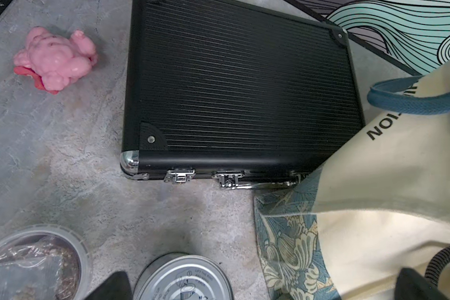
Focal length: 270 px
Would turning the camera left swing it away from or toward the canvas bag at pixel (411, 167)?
away from

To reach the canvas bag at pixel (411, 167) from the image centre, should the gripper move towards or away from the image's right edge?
towards

